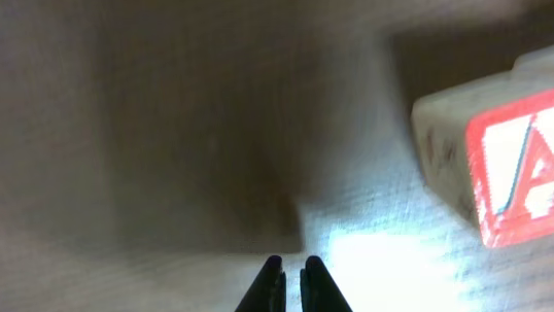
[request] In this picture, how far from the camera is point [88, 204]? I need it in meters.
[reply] 0.101 m
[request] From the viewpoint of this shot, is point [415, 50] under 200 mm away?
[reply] yep
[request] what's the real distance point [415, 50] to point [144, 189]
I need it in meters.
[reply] 0.086 m
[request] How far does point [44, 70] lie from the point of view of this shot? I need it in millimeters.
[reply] 91 mm
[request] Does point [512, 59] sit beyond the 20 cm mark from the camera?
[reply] nope
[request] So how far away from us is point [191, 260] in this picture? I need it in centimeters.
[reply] 10.5 cm
